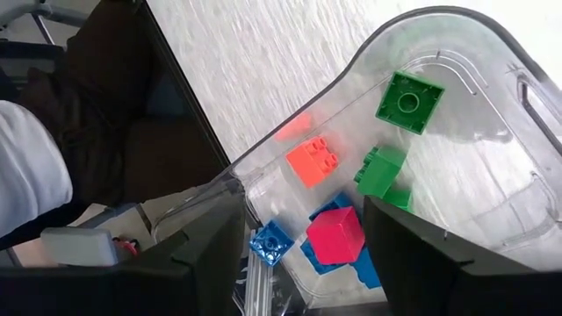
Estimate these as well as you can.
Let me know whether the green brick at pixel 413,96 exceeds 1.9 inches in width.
nope
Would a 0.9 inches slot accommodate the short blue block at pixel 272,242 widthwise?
nope
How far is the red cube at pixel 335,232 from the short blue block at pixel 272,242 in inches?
3.9 inches
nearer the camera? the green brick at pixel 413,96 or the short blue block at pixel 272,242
the green brick
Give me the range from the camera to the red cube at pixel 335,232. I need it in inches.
7.9 inches
